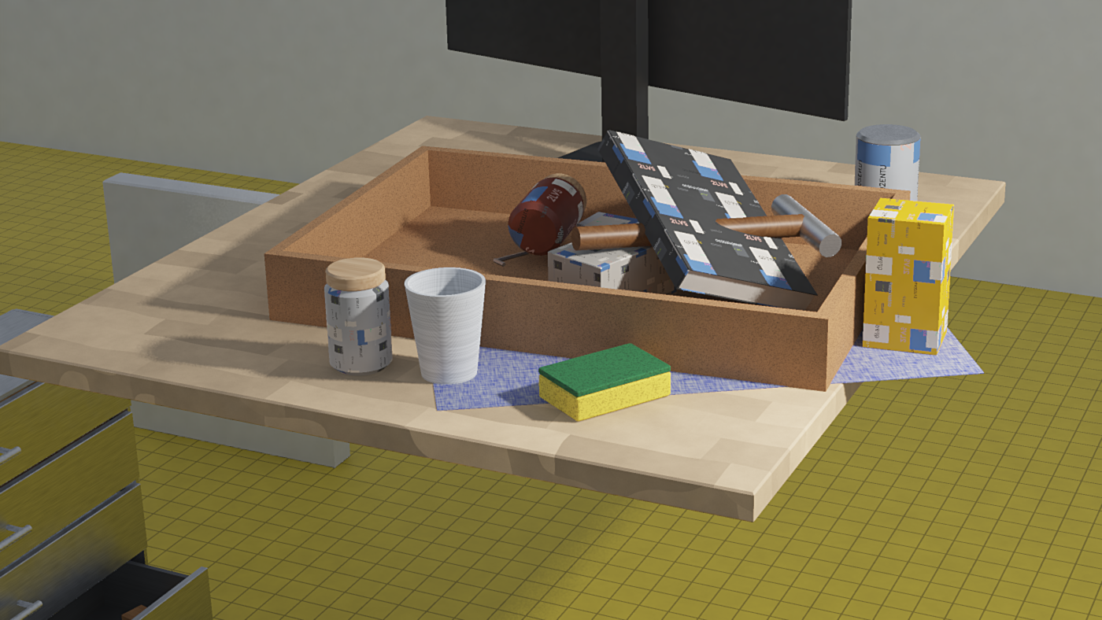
Prompt: How much distance separates the camera from the jar at pixel x=547, y=214? Answer in a sentence.
Response: Relative to the camera, the jar at pixel x=547, y=214 sits at a depth of 7ft.

Prompt: How much distance separates the camera from the sponge at pixel x=604, y=381? Answer in a sentence.
Response: Relative to the camera, the sponge at pixel x=604, y=381 sits at a depth of 6ft.

Prompt: How much distance separates the camera from the point at x=1059, y=503? Answer in a sentence.
Response: Relative to the camera, the point at x=1059, y=503 sits at a depth of 12ft.

Prompt: How much distance separates the camera from the hammer at pixel x=765, y=226? Answer in a sentence.
Response: Relative to the camera, the hammer at pixel x=765, y=226 sits at a depth of 7ft.

Prompt: How much distance separates the camera from the point at x=301, y=481? Answer in a sentence.
Response: Relative to the camera, the point at x=301, y=481 sits at a depth of 12ft.

Prompt: How much distance separates the camera from the point at x=1069, y=202? Answer in a sentence.
Response: Relative to the camera, the point at x=1069, y=202 sits at a depth of 15ft.

Prompt: Estimate how far from the lens the hex key at pixel x=508, y=257 is. Answer in a sentence.
Response: From where the picture was taken, the hex key at pixel x=508, y=257 is about 7ft away.

Prompt: Could you check if the point at x=648, y=326 is closer to the camera than 3ft?
Response: nope

